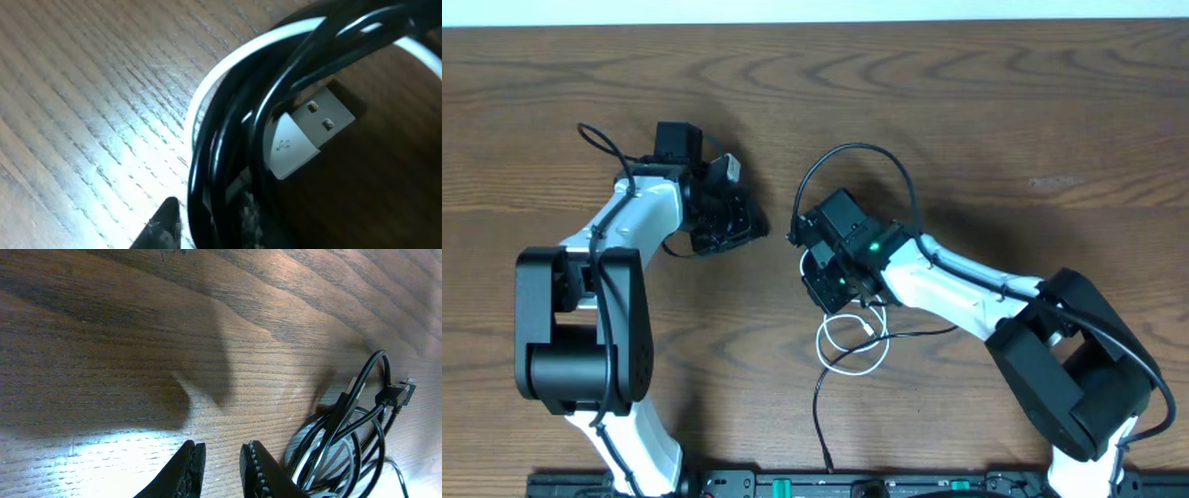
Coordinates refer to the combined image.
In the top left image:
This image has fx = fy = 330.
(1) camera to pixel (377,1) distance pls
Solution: 75 mm.
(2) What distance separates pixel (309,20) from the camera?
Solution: 82 mm.
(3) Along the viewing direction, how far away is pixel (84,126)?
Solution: 112 mm.
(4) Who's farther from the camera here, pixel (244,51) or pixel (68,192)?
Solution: Pixel (68,192).
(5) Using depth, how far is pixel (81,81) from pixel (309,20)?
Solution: 76 mm.
